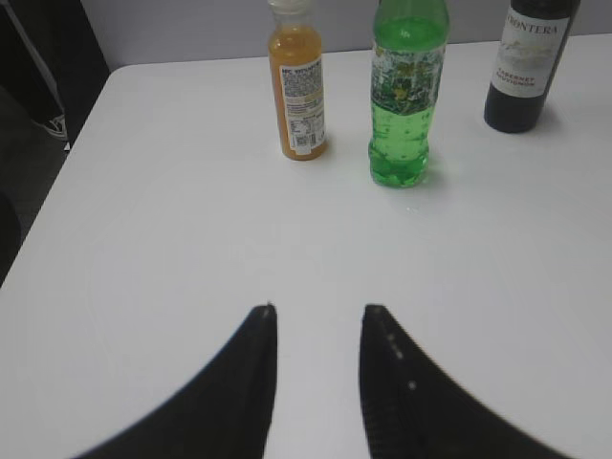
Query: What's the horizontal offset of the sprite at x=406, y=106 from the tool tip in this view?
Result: Right: 7.8 centimetres.
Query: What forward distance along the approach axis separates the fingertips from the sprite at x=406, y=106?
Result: Around 30.0 centimetres.
